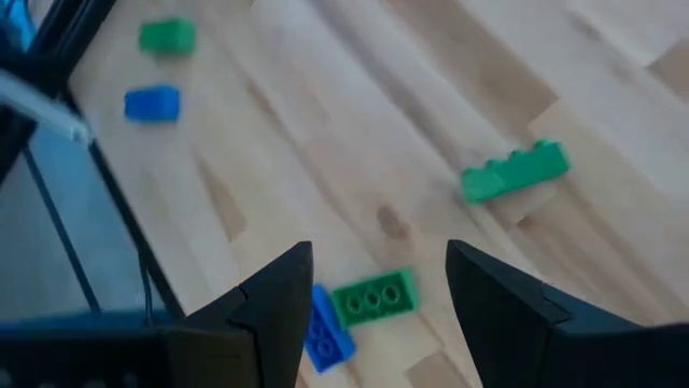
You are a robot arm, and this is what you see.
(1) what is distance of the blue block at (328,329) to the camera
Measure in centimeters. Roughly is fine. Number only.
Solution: 29
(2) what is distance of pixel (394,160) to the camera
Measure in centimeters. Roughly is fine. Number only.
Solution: 29
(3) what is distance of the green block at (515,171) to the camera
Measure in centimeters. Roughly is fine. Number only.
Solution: 23
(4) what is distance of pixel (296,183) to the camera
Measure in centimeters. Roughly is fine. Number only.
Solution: 33
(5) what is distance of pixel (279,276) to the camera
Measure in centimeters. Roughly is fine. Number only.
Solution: 8
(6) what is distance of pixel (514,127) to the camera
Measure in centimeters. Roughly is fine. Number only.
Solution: 25
